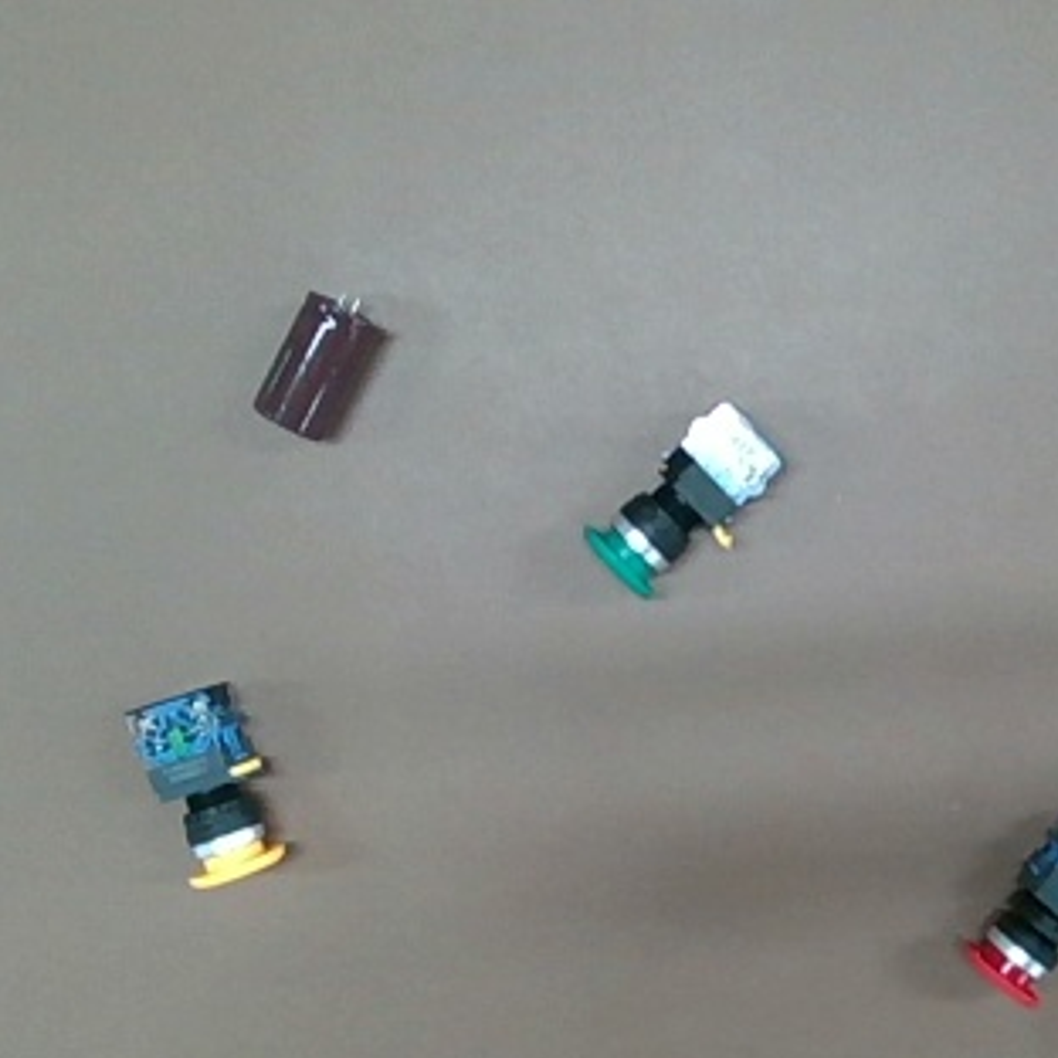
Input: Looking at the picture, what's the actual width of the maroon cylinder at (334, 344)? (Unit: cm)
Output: approx. 3 cm
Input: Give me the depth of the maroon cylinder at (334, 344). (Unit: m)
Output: approx. 0.50 m
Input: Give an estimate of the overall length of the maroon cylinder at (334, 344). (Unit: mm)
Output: approx. 54 mm
